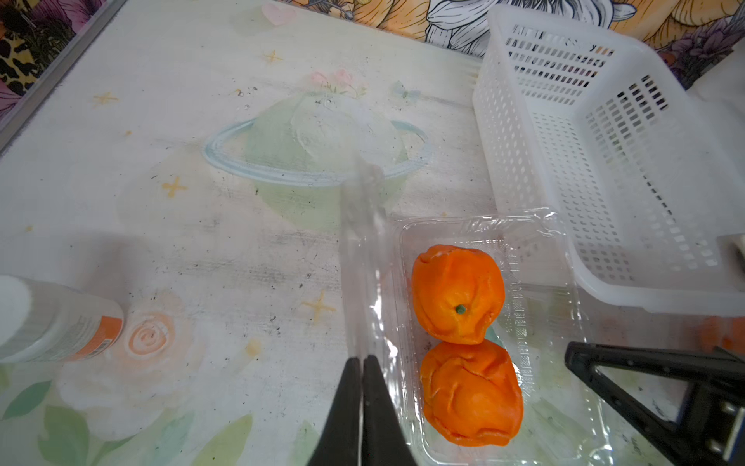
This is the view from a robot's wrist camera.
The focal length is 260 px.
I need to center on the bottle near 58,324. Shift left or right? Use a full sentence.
To line up with the bottle near 58,324, the gripper must shift left.
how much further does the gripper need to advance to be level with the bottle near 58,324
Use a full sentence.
The fingertips would draw even with the bottle near 58,324 after a forward move of 0.046 m.
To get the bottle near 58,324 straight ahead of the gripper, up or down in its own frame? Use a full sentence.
For pointing at the bottle near 58,324, the required vertical shift in the tool frame is down.
